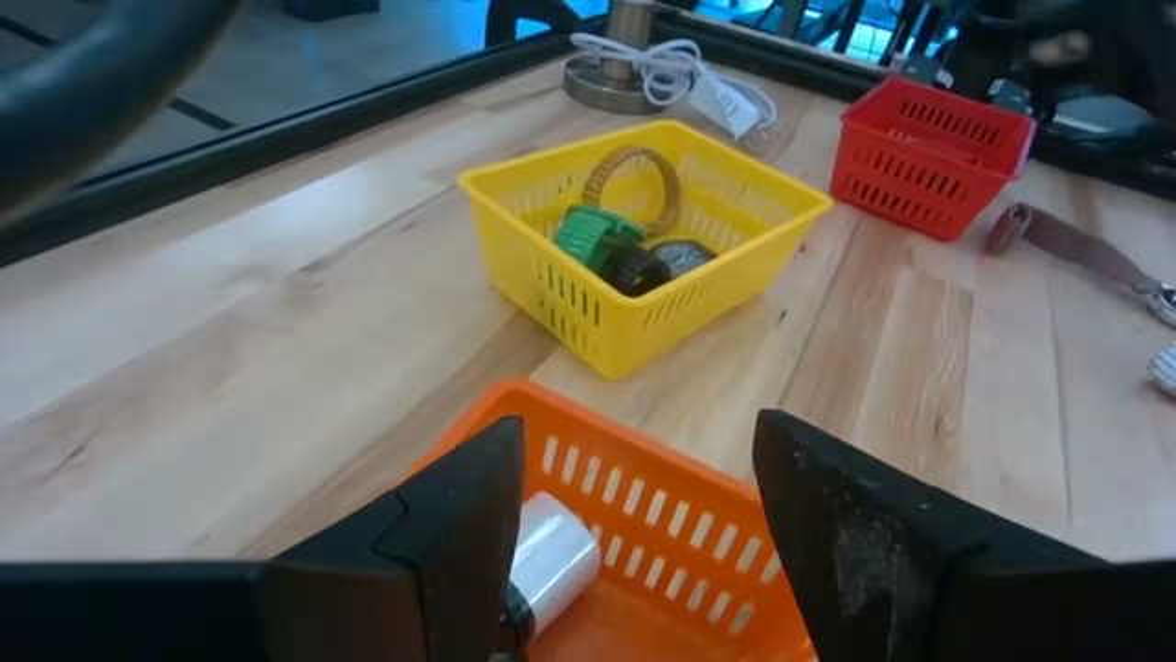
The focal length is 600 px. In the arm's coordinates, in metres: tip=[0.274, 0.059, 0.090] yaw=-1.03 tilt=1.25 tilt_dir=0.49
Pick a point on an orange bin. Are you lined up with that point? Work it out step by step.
Orange bin: at (688, 600)
Where the gripper would land if it went straight down: below the picture
Offset right in the picture ~ 0.030 m
Offset up in the picture ~ 0.016 m
Picture right, in the arm's axes = (cos(yaw), sin(yaw)) = (cos(-1.03), sin(-1.03)) = (0.515, -0.857)
Picture up, in the arm's axes = (-sin(yaw), cos(yaw)) = (0.857, 0.515)
Move = offset right * picture right + offset up * picture up = 0.030 * (0.515, -0.857) + 0.016 * (0.857, 0.515) = (0.029, -0.017) m
Goal = tip + move = (0.274, 0.059) + (0.029, -0.017) = (0.303, 0.042) m
Length of the move = sqrt(0.029**2 + (-0.017)**2) = 0.034 m
Lined up (within 0.02 m)? 0.034 >= 0.02, so no
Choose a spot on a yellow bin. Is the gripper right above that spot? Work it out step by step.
Yellow bin: at (754, 210)
Where the gripper would land if it went straight down: below the picture
Offset right in the picture ~ 0.085 m
Offset up in the picture ~ 0.222 m
Picture right, in the arm's axes = (cos(yaw), sin(yaw)) = (cos(-1.03), sin(-1.03)) = (0.515, -0.857)
Picture up, in the arm's axes = (-sin(yaw), cos(yaw)) = (0.857, 0.515)
Move = offset right * picture right + offset up * picture up = 0.085 * (0.515, -0.857) + 0.222 * (0.857, 0.515) = (0.234, 0.041) m
Goal = tip + move = (0.274, 0.059) + (0.234, 0.041) = (0.508, 0.100) m
Length of the move = sqrt(0.234**2 + 0.041**2) = 0.238 m
Lined up (within 0.02 m)? 0.238 >= 0.02, so no
